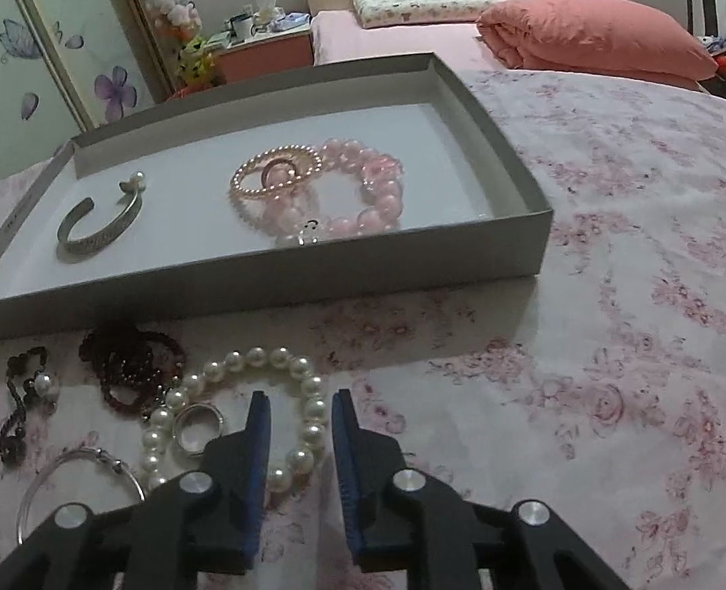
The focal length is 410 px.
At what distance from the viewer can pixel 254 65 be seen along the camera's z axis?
166.0 centimetres

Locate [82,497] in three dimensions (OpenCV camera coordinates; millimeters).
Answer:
(-108, 82, 120)

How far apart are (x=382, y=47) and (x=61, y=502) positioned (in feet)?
4.919

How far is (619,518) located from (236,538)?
0.119 m

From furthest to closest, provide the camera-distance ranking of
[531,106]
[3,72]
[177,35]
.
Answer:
[177,35], [3,72], [531,106]

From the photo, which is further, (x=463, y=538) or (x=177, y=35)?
(x=177, y=35)

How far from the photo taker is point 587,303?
0.158 m

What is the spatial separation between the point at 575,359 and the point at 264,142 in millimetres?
239

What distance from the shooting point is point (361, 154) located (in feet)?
0.733

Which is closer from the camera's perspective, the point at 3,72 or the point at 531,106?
the point at 531,106

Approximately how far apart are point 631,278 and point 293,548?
17.8 centimetres

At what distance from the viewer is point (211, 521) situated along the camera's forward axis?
6.5 centimetres

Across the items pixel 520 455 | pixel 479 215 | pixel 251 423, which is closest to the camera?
pixel 251 423

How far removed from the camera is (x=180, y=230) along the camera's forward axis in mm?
219

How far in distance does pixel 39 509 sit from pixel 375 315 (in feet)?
0.554

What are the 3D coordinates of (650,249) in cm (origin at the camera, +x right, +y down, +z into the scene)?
(14.9, -2.4, 17.3)

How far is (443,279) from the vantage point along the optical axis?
6.51 inches

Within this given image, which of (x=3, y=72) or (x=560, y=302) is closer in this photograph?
(x=560, y=302)

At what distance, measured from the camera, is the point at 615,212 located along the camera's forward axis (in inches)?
7.56

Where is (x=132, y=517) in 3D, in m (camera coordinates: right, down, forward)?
(-0.043, 0.044, 0.062)

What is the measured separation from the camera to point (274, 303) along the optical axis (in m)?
0.170

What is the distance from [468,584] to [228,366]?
12.5cm

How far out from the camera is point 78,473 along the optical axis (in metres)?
0.127
